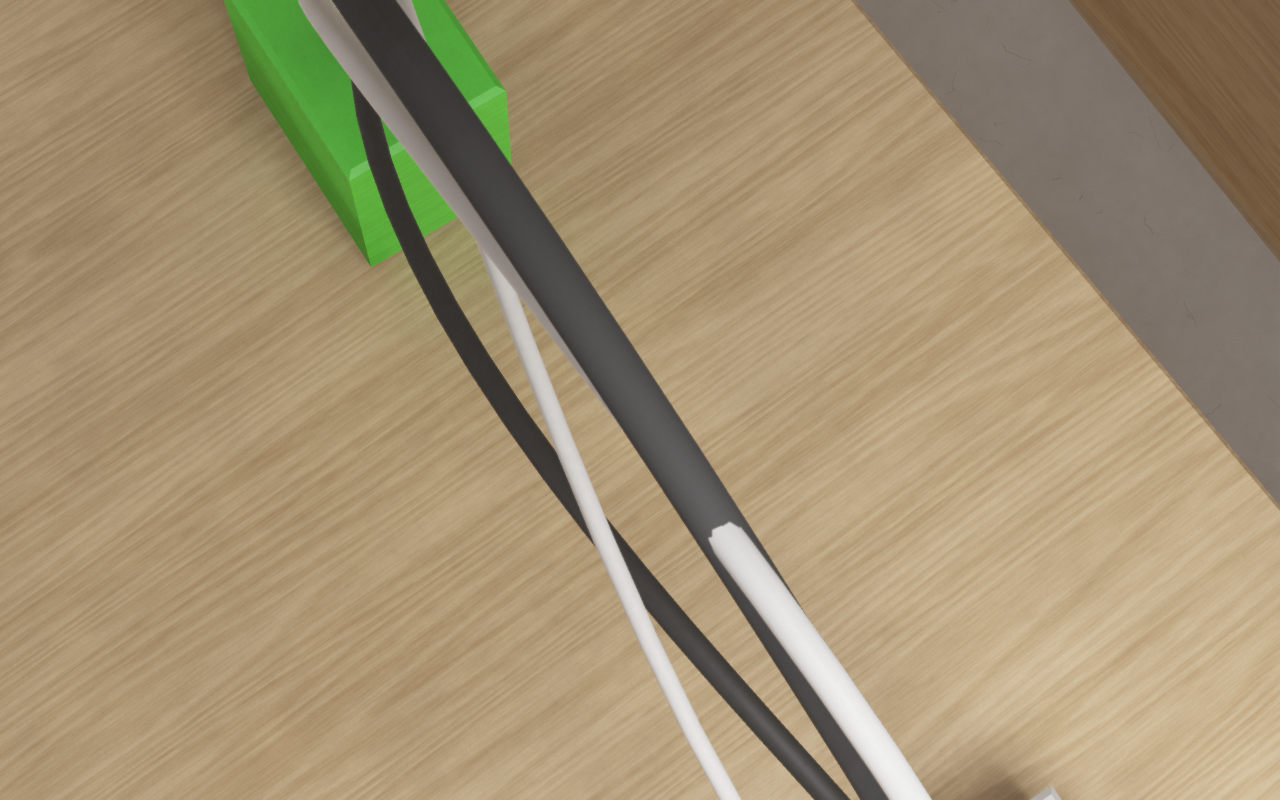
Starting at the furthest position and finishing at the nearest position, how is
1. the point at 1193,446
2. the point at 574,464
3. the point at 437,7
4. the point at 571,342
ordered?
the point at 1193,446 → the point at 437,7 → the point at 574,464 → the point at 571,342

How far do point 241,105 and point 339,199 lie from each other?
6.3cm

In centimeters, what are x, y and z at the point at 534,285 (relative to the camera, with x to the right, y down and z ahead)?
(-1.9, -2.0, 41.1)

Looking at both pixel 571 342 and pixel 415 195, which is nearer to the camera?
pixel 571 342

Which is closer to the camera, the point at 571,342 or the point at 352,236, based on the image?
the point at 571,342

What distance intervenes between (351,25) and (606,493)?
11.65 inches

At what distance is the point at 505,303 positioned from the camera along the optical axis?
0.468 metres

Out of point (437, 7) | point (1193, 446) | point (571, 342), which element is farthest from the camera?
point (1193, 446)

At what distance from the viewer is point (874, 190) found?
2.401ft

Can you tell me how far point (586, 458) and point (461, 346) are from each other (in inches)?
5.87

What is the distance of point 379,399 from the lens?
708mm

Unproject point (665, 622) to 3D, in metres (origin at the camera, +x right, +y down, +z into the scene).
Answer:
(0.006, 0.050, 0.527)

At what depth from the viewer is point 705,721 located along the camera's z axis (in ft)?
2.240

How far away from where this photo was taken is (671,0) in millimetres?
749

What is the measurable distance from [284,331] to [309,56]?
9.6 centimetres

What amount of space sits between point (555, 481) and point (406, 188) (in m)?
0.169

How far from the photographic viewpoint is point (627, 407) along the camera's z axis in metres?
0.412

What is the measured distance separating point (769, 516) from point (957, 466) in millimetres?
60

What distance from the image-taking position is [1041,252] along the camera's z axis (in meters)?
0.727

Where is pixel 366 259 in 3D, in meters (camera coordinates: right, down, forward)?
(-0.084, -0.043, 0.718)

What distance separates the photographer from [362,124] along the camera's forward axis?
620 mm

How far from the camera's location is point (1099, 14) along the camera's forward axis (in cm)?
140.3

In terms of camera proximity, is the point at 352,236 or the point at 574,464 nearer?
the point at 574,464
